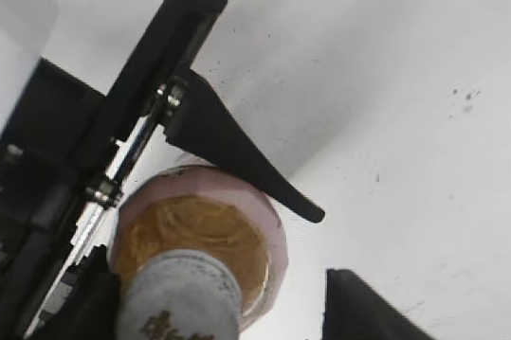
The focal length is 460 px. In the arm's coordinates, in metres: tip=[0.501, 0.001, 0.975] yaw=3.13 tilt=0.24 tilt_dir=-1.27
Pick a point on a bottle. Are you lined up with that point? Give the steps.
Bottle: pixel (199, 259)
Spot straight below the gripper: (225, 307)
Error right in the picture: about -0.005 m
Error up in the picture: about 0.016 m
Picture right, in the arm's axes = (cos(yaw), sin(yaw)) = (cos(3.13), sin(3.13)) = (-1.000, 0.012)
Picture up, in the arm's axes = (-sin(yaw), cos(yaw)) = (-0.012, -1.000)
Move = error right * picture right + error up * picture up = -0.005 * (-1.000, 0.012) + 0.016 * (-0.012, -1.000) = (0.005, -0.016) m
Goal = tip + move = (0.501, 0.001) + (0.005, -0.016) = (0.506, -0.015) m
Length of the move = sqrt(0.005^2 + (-0.016)^2) = 0.017 m
Lined up (within 0.02 m)? 0.017 < 0.02, so yes
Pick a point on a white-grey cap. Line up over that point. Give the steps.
White-grey cap: pixel (177, 329)
Spot straight below the gripper: (225, 307)
Error right in the picture: about -0.010 m
Error up in the picture: about 0.002 m
Picture right, in the arm's axes = (cos(yaw), sin(yaw)) = (cos(3.13), sin(3.13)) = (-1.000, 0.012)
Picture up, in the arm's axes = (-sin(yaw), cos(yaw)) = (-0.012, -1.000)
Move = error right * picture right + error up * picture up = -0.010 * (-1.000, 0.012) + 0.002 * (-0.012, -1.000) = (0.010, -0.002) m
Goal = tip + move = (0.501, 0.001) + (0.010, -0.002) = (0.511, -0.001) m
Length of the move = sqrt(0.010^2 + (-0.002)^2) = 0.010 m
Lined up before moving (within 0.02 m)? 0.010 < 0.02, so yes
